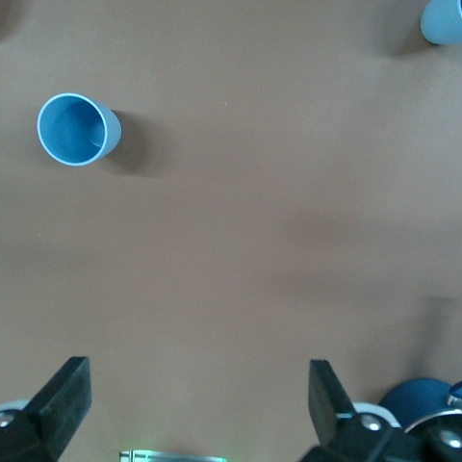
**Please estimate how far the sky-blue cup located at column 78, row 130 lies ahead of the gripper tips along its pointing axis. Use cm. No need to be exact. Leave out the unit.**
35

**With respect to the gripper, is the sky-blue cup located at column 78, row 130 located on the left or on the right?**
left

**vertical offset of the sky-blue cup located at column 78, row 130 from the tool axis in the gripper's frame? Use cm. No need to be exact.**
up: 16

